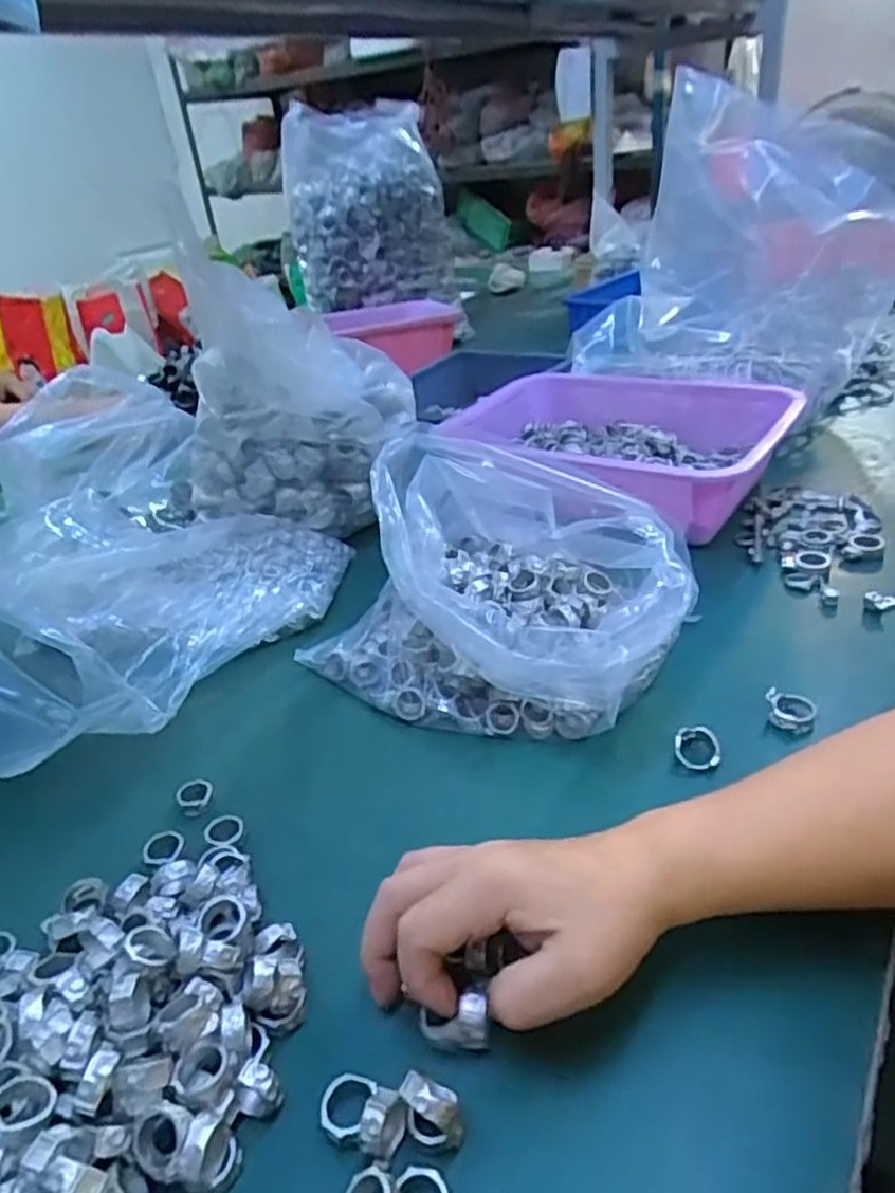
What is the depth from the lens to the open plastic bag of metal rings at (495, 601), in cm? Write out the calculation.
Edges: (370, 471), (695, 604)
True span across the line of sight ≈ 23.4 cm
Span in the image = √((695 - 370)² + (604 - 471)²) = 351 px
Focal length ≈ 770 px
Distance from the camera = focal length · true span / span in the image = 770 · 23.4 / 351 = 51.3 cm
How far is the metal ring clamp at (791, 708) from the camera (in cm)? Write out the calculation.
Edges: (765, 699), (817, 715)
True span across the line of sight ≈ 3.3 cm
Span in the image = √((817 - 765)² + (715 - 699)²) = 54 px
Distance from the camera = focal length · true span / span in the image = 770 · 3.3 / 54 = 47.1 cm
